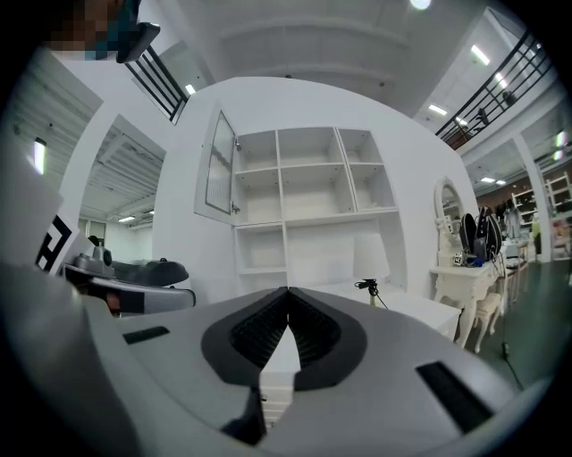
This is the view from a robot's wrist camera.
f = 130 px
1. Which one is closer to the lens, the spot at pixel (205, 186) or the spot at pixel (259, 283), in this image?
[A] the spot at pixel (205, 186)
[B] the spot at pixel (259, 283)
A
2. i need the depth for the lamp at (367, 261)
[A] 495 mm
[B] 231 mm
A
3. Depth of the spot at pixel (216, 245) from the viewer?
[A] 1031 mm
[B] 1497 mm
A
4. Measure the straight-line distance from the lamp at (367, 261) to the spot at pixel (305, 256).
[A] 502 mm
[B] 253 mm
A
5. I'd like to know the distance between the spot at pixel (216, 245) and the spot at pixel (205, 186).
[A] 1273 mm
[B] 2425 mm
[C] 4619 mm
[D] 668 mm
D
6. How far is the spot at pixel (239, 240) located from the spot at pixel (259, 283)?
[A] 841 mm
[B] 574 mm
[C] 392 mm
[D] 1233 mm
C
